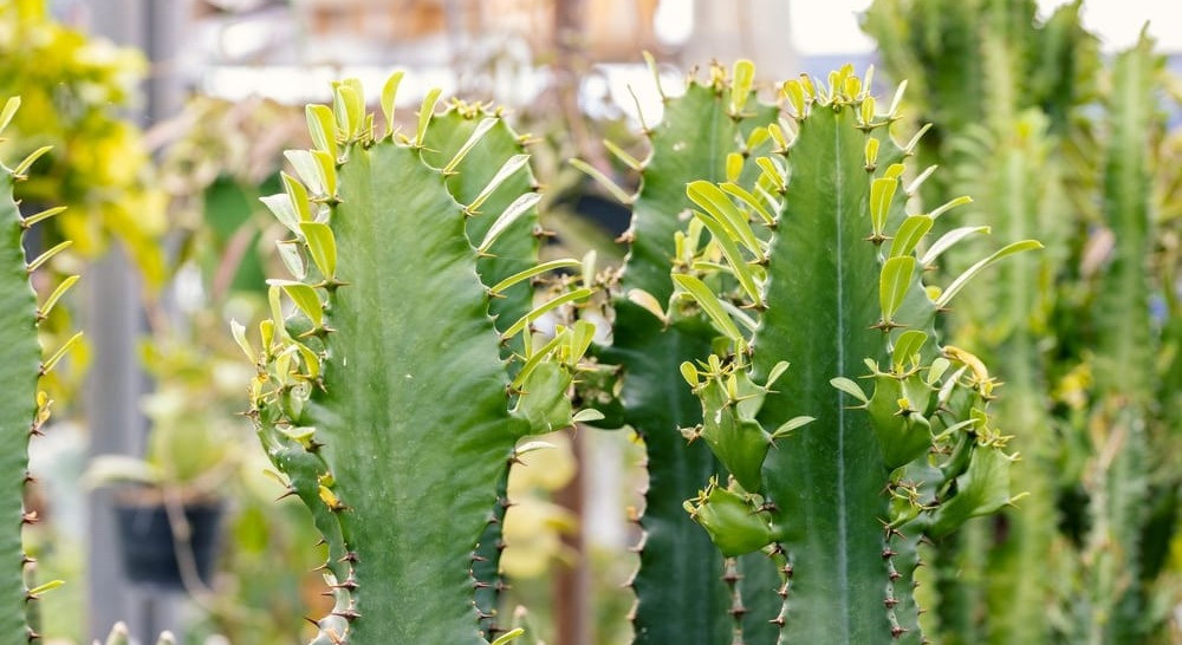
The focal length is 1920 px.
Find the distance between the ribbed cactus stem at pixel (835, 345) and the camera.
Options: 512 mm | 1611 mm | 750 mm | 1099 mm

1099 mm

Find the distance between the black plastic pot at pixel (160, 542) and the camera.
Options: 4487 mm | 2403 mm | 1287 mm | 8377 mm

2403 mm

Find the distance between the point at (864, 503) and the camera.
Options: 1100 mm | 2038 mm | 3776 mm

1100 mm

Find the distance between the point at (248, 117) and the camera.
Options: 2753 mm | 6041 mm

2753 mm

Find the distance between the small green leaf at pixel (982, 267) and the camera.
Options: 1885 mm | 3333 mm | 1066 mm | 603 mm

1066 mm

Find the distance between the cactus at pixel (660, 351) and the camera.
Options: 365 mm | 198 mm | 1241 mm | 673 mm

1241 mm

